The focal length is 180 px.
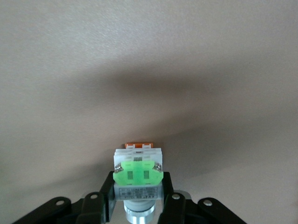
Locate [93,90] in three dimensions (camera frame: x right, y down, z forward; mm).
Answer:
(-45, -19, 143)

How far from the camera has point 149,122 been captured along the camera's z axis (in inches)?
6.06

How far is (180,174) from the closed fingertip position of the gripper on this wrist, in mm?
40

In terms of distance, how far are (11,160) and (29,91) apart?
6.6cm

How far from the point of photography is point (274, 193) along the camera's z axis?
0.185 meters

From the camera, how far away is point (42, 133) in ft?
0.495

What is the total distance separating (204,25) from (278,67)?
0.072 m

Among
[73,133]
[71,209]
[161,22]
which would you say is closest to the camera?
[71,209]

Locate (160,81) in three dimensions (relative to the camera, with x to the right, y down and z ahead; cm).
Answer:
(0.8, -2.6, 14.5)

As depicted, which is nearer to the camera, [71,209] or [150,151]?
[71,209]

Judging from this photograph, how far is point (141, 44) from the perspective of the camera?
0.136 metres

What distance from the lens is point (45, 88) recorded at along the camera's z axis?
0.141 m

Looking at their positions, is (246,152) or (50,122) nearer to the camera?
(50,122)

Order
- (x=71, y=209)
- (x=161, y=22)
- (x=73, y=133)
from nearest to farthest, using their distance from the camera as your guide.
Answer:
(x=71, y=209)
(x=161, y=22)
(x=73, y=133)

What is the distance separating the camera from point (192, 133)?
160 millimetres

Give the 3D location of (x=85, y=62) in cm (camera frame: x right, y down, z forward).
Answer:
(-5.0, -3.9, 13.7)

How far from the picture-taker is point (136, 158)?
0.140m

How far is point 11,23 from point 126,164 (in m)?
0.130

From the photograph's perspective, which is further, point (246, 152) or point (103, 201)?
point (246, 152)

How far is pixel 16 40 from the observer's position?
130 mm

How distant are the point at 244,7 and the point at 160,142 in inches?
4.89

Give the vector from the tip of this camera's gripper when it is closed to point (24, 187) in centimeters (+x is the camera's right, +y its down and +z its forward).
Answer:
(-10.6, 0.6, 0.0)

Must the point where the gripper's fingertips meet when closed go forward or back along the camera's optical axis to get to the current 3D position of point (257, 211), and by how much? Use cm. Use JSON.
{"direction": "forward", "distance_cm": 2.7}

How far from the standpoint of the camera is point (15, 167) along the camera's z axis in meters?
0.158

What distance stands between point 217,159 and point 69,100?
0.141 meters

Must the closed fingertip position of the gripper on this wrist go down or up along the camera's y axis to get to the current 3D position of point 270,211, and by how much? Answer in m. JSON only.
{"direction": "down", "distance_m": 0.042}

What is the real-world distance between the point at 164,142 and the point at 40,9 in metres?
0.138
